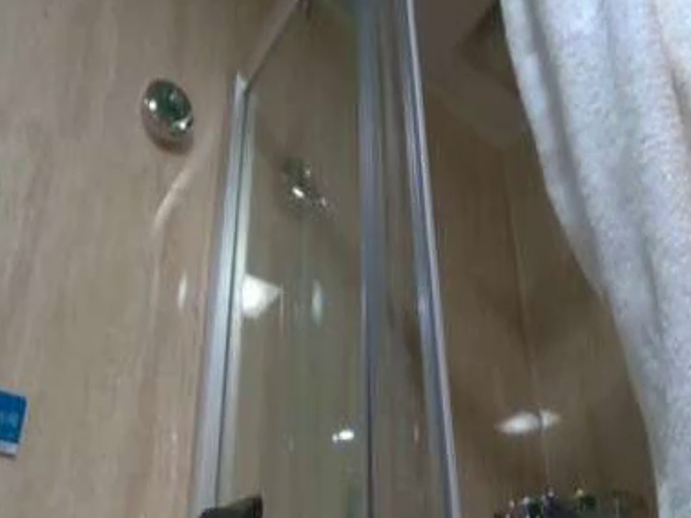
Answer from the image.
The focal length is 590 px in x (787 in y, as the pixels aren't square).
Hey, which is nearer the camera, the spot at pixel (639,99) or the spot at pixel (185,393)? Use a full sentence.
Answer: Measured from the camera, the closer of the spot at pixel (639,99) and the spot at pixel (185,393) is the spot at pixel (639,99).
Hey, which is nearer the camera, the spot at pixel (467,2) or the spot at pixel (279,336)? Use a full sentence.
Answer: Measured from the camera, the closer of the spot at pixel (467,2) and the spot at pixel (279,336) is the spot at pixel (279,336).
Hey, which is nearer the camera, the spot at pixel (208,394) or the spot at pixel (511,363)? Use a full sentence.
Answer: Measured from the camera, the closer of the spot at pixel (208,394) and the spot at pixel (511,363) is the spot at pixel (208,394).
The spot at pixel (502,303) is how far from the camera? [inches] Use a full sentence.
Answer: From the viewpoint of this photo, the spot at pixel (502,303) is 58.5 inches away.
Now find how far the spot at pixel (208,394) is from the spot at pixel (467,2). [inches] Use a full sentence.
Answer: Taking depth into account, the spot at pixel (467,2) and the spot at pixel (208,394) are 29.1 inches apart.
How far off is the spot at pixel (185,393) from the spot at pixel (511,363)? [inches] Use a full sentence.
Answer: Going straight from the spot at pixel (511,363) to the spot at pixel (185,393) covers 32.5 inches.
